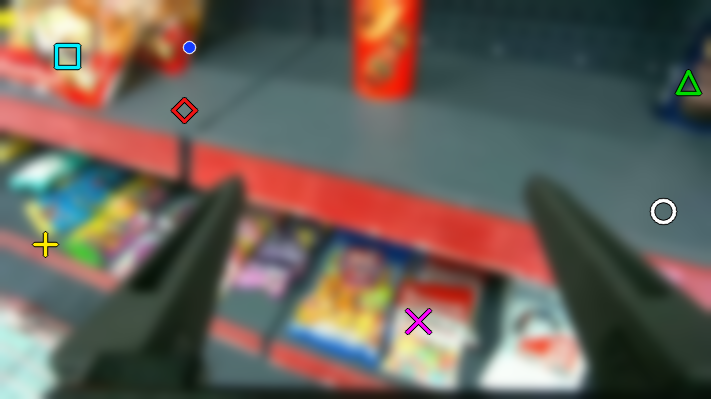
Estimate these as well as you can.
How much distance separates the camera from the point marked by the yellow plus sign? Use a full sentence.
The point marked by the yellow plus sign sits 30.5 in from the camera.
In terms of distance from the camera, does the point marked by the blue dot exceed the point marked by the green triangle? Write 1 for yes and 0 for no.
1
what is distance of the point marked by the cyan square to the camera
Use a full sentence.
From the lens, the point marked by the cyan square is about 14.6 in away.
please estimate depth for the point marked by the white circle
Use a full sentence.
The point marked by the white circle appears at a camera distance of 10.3 in.
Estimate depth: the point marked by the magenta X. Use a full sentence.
Along the camera's viewing axis, the point marked by the magenta X is 23.5 in out.
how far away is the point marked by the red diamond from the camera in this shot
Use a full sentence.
The image puts the point marked by the red diamond at a depth of 14.9 in.
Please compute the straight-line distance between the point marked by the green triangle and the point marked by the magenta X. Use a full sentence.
The distance separating the point marked by the green triangle and the point marked by the magenta X is roughly 17.8 in.
